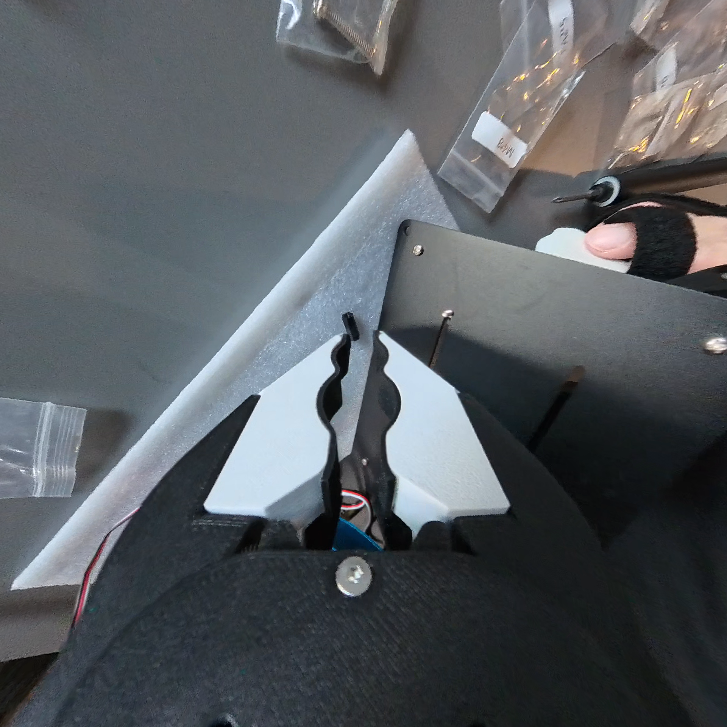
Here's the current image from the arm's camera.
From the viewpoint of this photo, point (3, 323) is 10.7 centimetres away.
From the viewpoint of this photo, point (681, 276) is 11.5 centimetres away.
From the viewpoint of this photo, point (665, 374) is 9.4 centimetres away.
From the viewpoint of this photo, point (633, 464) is 10.5 centimetres away.
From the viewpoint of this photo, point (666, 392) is 9.5 centimetres away.
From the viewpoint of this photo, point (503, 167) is 14.7 centimetres away.
